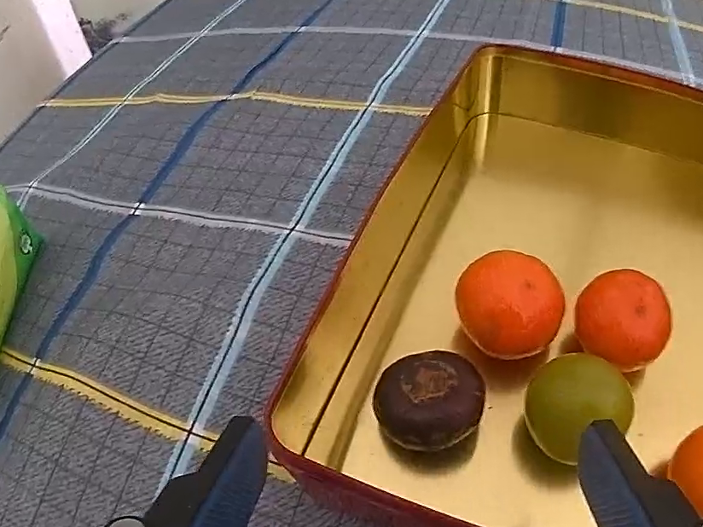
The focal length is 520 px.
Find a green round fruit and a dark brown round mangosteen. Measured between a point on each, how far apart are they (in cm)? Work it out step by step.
Green round fruit: at (577, 404), depth ≈ 15.8 cm
Dark brown round mangosteen: at (429, 400), depth ≈ 16.9 cm
Difference in the image plane ≈ 4.7 cm
Depth difference = 16.9 - 15.8 = 1.1 cm
Straight-line distance = √(difference in the image plane² + depth difference²) = √(4.7² + 1.1²) = 4.8 cm
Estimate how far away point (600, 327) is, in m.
0.182
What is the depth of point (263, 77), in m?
0.344
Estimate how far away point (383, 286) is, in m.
0.223
